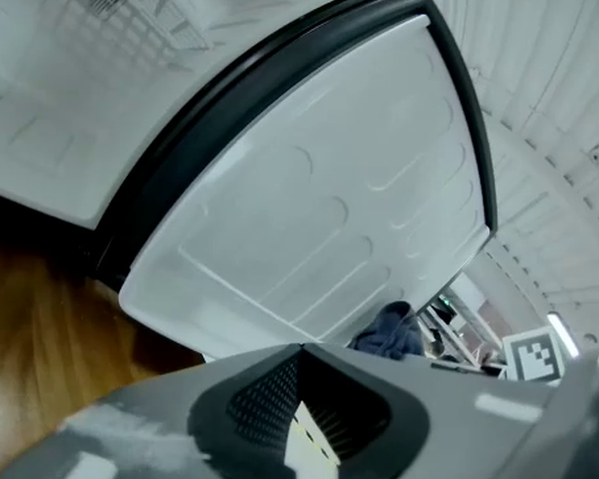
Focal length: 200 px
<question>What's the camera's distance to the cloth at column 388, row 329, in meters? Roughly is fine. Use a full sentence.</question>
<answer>Along the camera's viewing axis, the cloth at column 388, row 329 is 0.23 m out.</answer>
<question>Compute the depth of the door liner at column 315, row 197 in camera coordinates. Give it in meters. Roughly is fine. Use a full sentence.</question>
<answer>The depth of the door liner at column 315, row 197 is 0.18 m.</answer>
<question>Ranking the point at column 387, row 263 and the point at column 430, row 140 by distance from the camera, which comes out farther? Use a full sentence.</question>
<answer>Between the point at column 430, row 140 and the point at column 387, row 263, the one that lies farther from the camera is the point at column 387, row 263.</answer>
